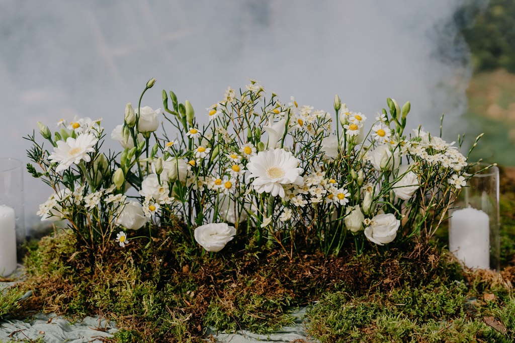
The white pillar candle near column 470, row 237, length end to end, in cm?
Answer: Approximately 9.9 centimetres
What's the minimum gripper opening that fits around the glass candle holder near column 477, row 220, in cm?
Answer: Approximately 8.1 centimetres
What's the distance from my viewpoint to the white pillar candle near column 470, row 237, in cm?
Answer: Approximately 118.9 centimetres
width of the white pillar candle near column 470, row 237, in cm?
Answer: Approximately 6.8 centimetres
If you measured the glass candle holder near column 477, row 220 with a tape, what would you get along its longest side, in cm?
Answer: Approximately 17.4 centimetres
